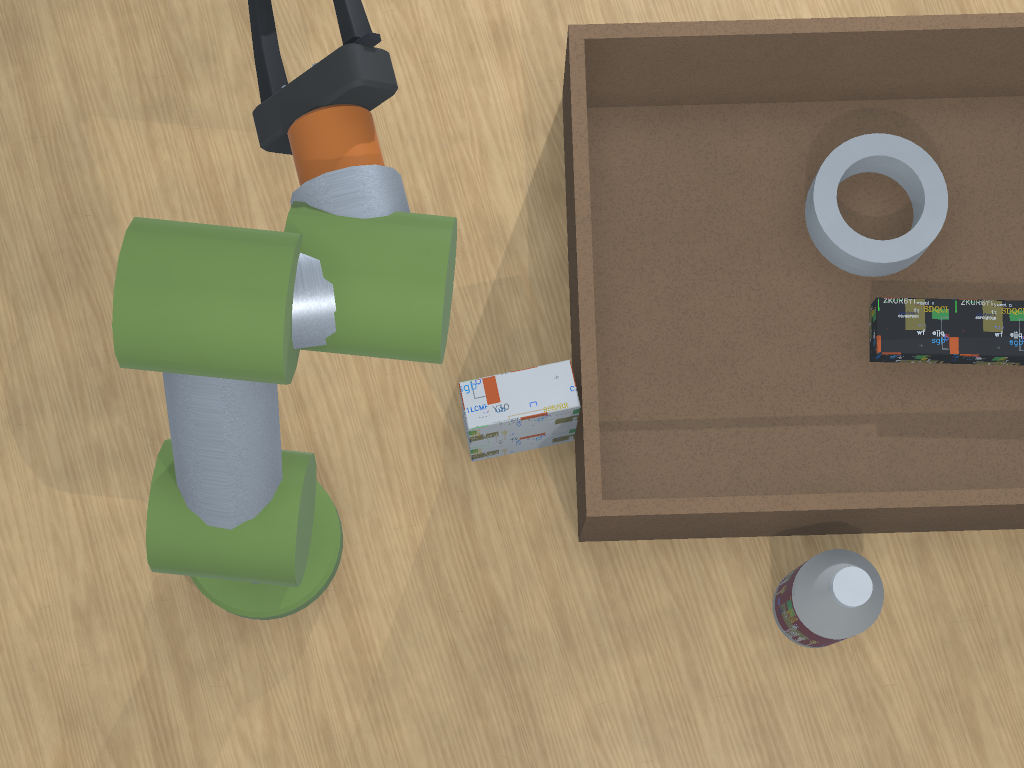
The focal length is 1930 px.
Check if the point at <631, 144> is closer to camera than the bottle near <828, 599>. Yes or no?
no
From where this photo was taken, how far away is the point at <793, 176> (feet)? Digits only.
5.6
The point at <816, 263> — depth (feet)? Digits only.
5.5
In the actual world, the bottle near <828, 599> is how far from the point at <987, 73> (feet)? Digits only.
1.6
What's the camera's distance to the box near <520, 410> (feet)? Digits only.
4.9
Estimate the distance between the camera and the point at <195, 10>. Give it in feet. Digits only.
5.7
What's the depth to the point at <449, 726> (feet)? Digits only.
5.3
